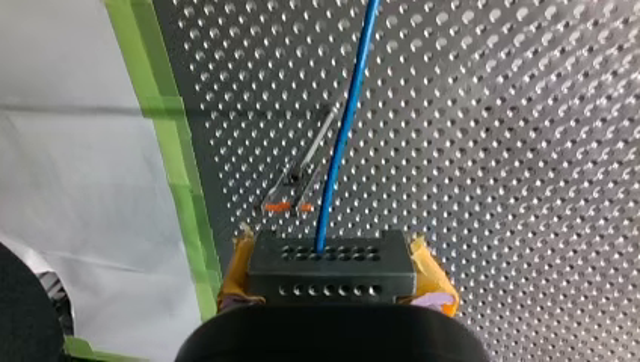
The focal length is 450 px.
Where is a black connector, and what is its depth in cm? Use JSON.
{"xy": [332, 261], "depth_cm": 11.3}
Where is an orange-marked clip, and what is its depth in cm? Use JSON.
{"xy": [296, 181], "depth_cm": 48.2}
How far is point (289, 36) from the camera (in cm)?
40.1
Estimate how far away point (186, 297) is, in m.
0.634
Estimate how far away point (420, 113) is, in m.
0.412
